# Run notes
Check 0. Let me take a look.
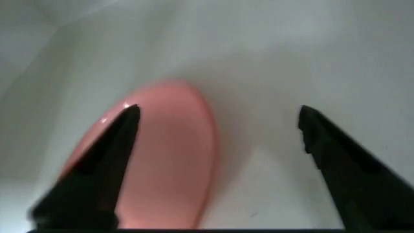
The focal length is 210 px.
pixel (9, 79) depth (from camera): 48 cm.
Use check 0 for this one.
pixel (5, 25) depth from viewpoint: 47 cm.
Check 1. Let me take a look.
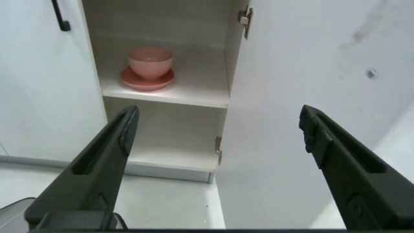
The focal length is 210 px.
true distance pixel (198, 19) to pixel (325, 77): 80 cm.
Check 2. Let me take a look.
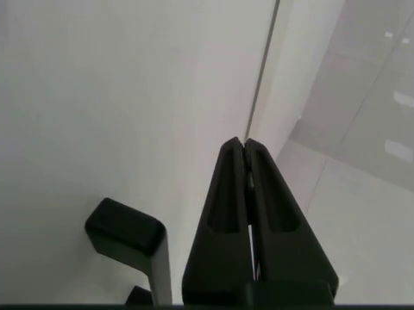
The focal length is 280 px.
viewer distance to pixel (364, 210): 87 cm.
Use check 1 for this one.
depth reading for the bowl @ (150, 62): 61 cm.
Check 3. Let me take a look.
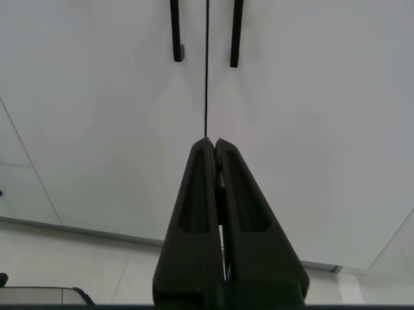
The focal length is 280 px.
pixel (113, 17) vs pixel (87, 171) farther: Pixel (87, 171).
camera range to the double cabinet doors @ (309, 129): 46 cm.
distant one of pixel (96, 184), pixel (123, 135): Pixel (96, 184).
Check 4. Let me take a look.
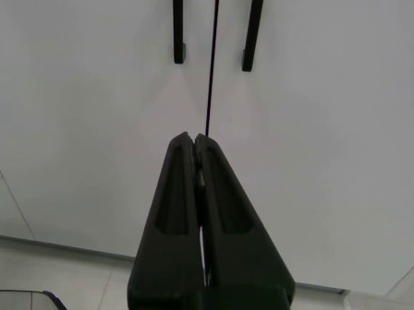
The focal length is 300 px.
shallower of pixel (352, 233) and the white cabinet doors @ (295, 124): The white cabinet doors @ (295, 124).
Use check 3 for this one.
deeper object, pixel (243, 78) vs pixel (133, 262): Pixel (133, 262).
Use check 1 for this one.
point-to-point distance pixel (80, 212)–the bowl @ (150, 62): 60 cm.
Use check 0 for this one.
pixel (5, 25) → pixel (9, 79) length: 12 cm.
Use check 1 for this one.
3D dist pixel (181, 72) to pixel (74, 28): 34 cm.
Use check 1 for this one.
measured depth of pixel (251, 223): 46 cm.
